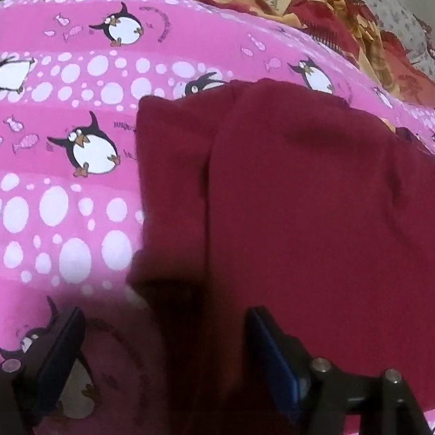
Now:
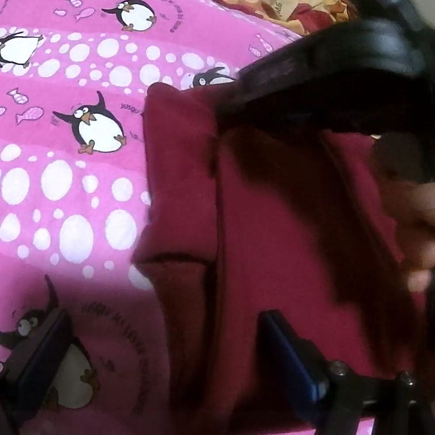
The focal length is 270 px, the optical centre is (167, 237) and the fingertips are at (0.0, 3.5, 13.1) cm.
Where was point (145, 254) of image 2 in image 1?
[138, 274]
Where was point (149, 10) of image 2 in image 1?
[136, 22]
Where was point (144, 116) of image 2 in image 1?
[136, 133]
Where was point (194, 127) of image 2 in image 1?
[183, 142]
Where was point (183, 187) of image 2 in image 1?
[171, 207]
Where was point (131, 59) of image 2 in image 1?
[121, 75]
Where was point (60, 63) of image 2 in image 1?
[53, 86]
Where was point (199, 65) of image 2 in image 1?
[191, 73]
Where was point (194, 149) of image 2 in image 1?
[182, 165]
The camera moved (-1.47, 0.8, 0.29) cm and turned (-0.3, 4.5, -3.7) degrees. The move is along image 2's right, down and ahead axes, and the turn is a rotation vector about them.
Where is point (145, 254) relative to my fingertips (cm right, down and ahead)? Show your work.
Match in image 1: (138, 274)
Lens distortion: small
Without the rotation = (138, 274) rotated by (0.3, -4.5, 3.7) degrees = (114, 270)
Parallax in x = 114 - 145 = -31 px
Pixels from centre = 114 - 167 = -53 px
Depth = (focal length * move right - pixels from centre * move ahead) / parallax = (270 * (-1.47) - (-53) * 0.29) / (-31) = (-396.9 - (-15.37)) / (-31) = -381.53 / (-31) = 12.3 cm
Right of the camera = (x - centre x) * depth / focal length = (145 - 167) * 12.3 / 270 = -1.0 cm
Down from the camera = (y - centre y) * depth / focal length = (254 - 237) * 12.3 / 270 = 0.8 cm
Offset = (right, down, depth) - fingertips = (-1.0, 0.8, 12.3) - (0.0, 3.5, 13.1) = (-1.0, -2.7, -0.8) cm
Is that point where the fingertips would close? no
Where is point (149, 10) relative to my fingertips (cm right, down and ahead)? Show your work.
Match in image 1: (136, 22)
Lens distortion: noticeable, but triangulation still works here
Without the rotation = (136, 22) rotated by (0.3, -4.5, 3.7) degrees = (128, 15)
Parallax in x = 128 - 149 = -21 px
Pixels from centre = 128 - 167 = -39 px
Depth = (focal length * move right - pixels from centre * move ahead) / parallax = (270 * (-1.47) - (-39) * 0.29) / (-21) = (-396.9 - (-11.31)) / (-21) = -385.59 / (-21) = 18.4 cm
Right of the camera ≈ -1.6 cm
Down from the camera ≈ -21.0 cm
Offset = (right, down, depth) - fingertips = (-1.6, -21.0, 18.4) - (0.0, 3.5, 13.1) = (-1.6, -24.5, 5.3) cm
Is that point where the fingertips would close? no
